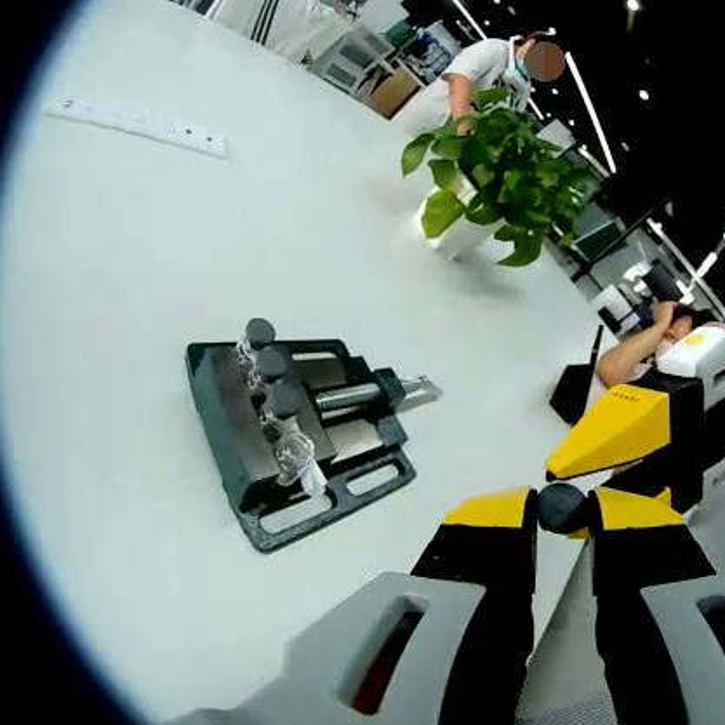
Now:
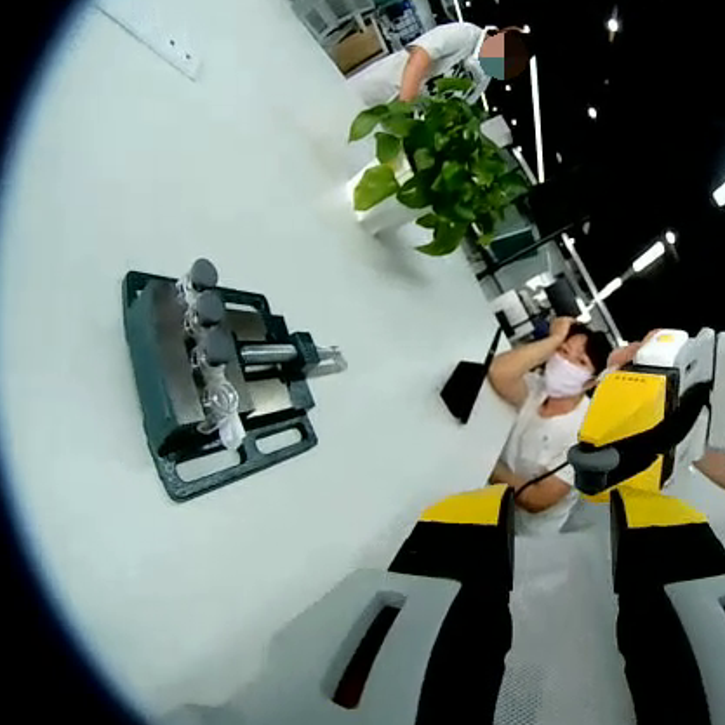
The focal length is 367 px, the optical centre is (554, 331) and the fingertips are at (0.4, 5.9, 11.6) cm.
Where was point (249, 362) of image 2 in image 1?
[326, 408]
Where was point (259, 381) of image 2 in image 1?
[341, 425]
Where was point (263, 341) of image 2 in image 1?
[342, 385]
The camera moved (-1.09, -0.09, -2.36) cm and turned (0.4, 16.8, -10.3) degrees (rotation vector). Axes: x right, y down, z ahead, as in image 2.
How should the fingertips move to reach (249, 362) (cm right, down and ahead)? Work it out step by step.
In image 1: (326, 408)
Lens distortion: too large to triangulate
Depth by eye ≈ 17.3 cm
Right of the camera ≈ -19.4 cm
Down from the camera ≈ 2.0 cm
Offset = (right, down, depth) - fingertips = (-19.4, 2.0, 17.3) - (0.4, 5.9, 11.6) = (-19.8, -3.9, 5.7) cm
Between the fingers? no
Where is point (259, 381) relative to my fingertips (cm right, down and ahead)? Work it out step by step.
In image 1: (341, 425)
Lens distortion: too large to triangulate
Depth by eye ≈ 18.7 cm
Right of the camera ≈ -19.9 cm
Down from the camera ≈ 3.4 cm
Offset = (right, down, depth) - fingertips = (-19.9, 3.4, 18.7) - (0.4, 5.9, 11.6) = (-20.3, -2.5, 7.1) cm
Between the fingers? no
